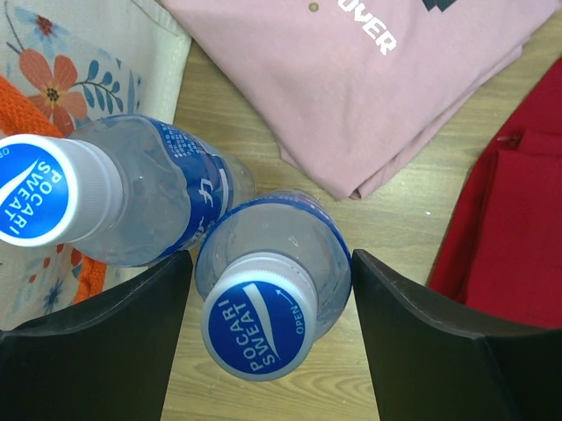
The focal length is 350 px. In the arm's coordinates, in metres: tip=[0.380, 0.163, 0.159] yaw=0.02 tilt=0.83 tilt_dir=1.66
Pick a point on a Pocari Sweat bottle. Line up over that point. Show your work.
Pocari Sweat bottle: pixel (263, 324)
Spot straight below the gripper: (269, 257)
Offset right in the image ≈ 0.007 m
Offset up in the image ≈ -0.006 m
Image right, in the arm's axes = (cos(yaw), sin(yaw)) = (cos(0.02), sin(0.02)) = (1.000, 0.020)
Image up, in the arm's axes = (-sin(yaw), cos(yaw)) = (-0.020, 1.000)
Move = offset right × image right + offset up × image up = 0.007 × (1.000, 0.020) + (-0.006) × (-0.020, 1.000) = (0.007, -0.006) m
Target = tip + move = (0.380, 0.163) + (0.007, -0.006) = (0.387, 0.157) m
Distance to move = √(0.007² + (-0.006)²) = 0.009 m
Lined up before moving (within 0.02 m)? 0.009 < 0.02, so yes
